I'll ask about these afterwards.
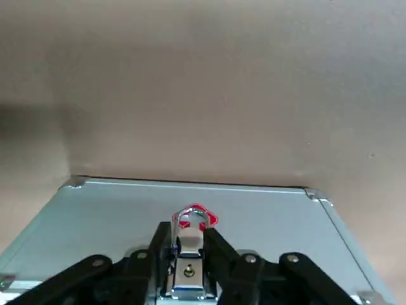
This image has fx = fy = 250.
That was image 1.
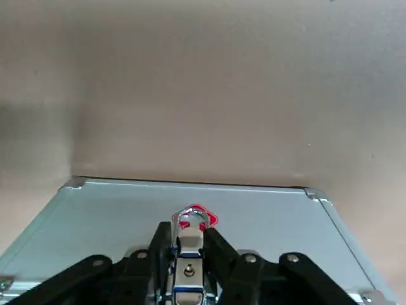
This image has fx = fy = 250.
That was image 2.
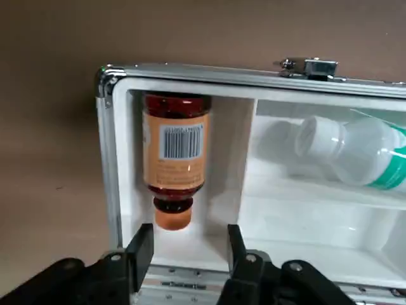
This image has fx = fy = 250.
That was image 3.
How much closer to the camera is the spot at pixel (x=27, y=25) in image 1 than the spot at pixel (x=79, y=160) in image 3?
119 mm
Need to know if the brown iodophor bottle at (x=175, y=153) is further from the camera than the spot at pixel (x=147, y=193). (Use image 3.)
no
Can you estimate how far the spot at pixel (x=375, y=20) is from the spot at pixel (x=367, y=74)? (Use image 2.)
about 37 mm
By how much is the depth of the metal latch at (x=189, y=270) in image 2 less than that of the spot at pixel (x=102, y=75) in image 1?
55 mm
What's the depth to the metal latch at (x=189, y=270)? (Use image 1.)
about 138 mm
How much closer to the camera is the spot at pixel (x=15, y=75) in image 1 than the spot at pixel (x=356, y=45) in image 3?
40 mm
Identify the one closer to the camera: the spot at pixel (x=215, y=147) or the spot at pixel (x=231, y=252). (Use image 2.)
the spot at pixel (x=231, y=252)
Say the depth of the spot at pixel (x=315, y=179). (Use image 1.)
about 238 mm
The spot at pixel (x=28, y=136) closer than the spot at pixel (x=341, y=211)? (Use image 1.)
yes
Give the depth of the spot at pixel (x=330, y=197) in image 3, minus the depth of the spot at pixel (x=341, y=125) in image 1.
-28 mm
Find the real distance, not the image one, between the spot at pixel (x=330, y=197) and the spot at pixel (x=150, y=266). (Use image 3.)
about 151 mm
